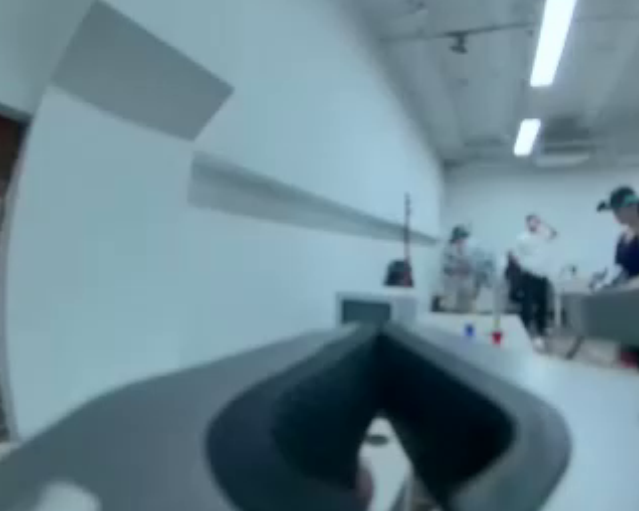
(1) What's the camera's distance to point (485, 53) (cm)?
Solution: 231 cm
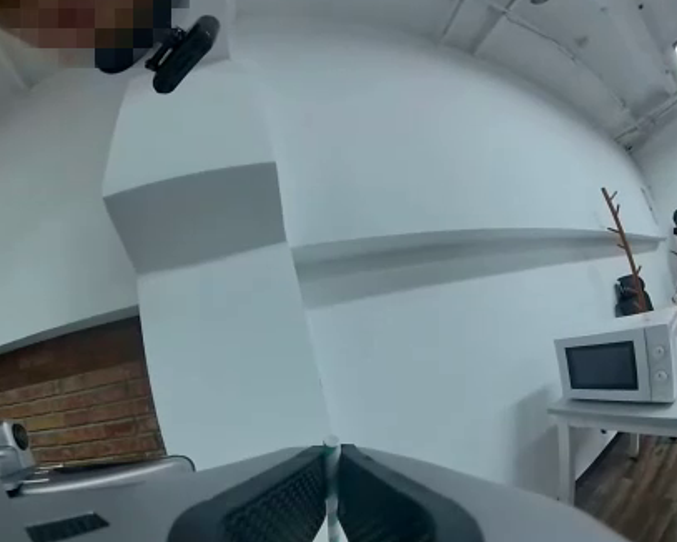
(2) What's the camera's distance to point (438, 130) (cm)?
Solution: 100 cm
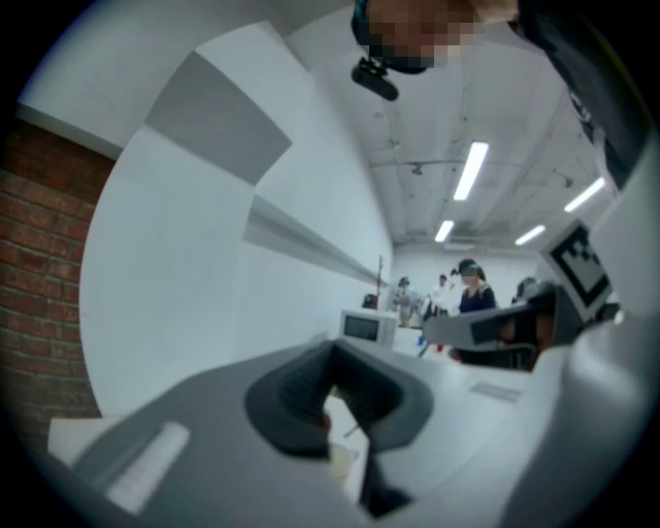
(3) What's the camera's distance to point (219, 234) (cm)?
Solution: 38 cm
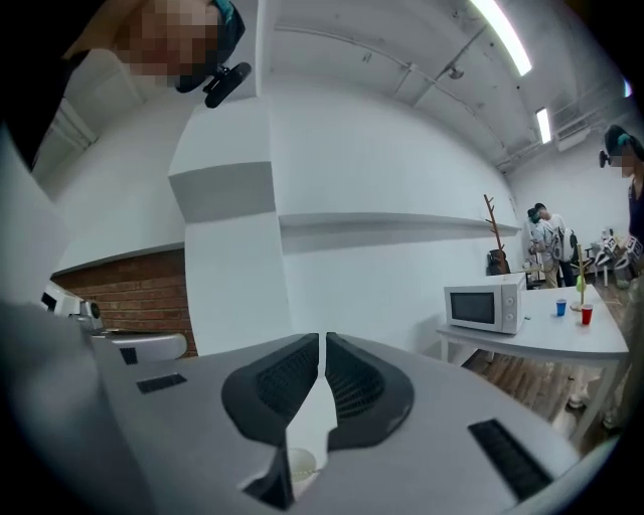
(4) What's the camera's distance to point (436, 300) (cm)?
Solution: 95 cm
